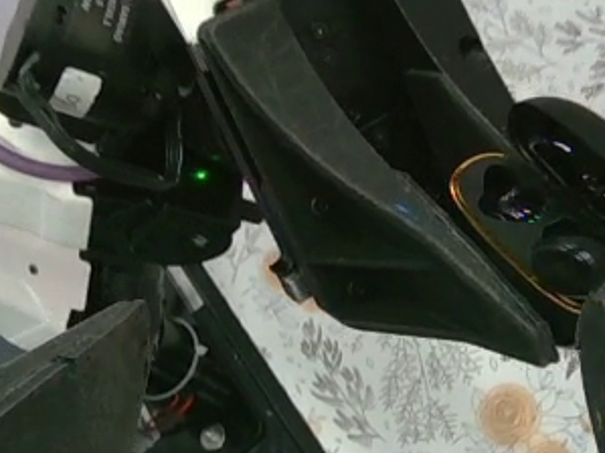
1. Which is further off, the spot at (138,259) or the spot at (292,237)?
spot at (138,259)
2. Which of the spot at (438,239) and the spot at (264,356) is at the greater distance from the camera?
spot at (264,356)
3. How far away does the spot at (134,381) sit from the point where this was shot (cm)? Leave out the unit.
14.2
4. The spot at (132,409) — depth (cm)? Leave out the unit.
14.1
